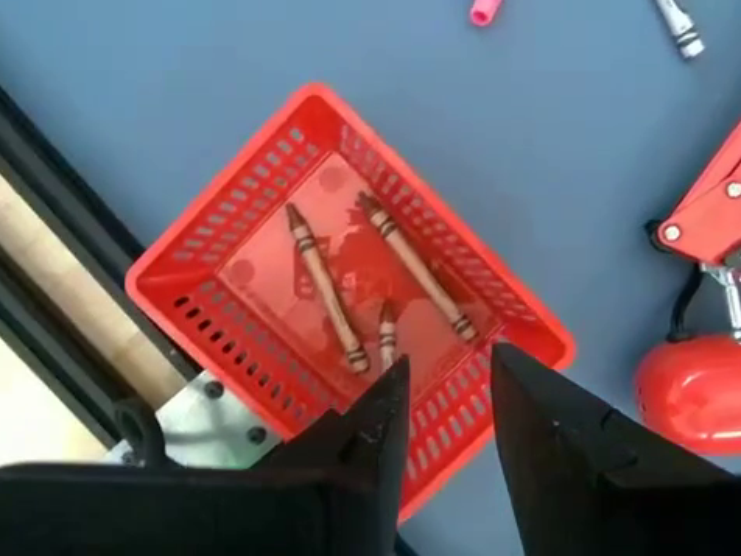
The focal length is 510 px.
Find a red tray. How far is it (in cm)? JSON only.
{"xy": [224, 292], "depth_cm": 24.7}
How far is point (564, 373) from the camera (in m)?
0.265
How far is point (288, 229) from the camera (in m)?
0.250
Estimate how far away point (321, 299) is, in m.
0.254
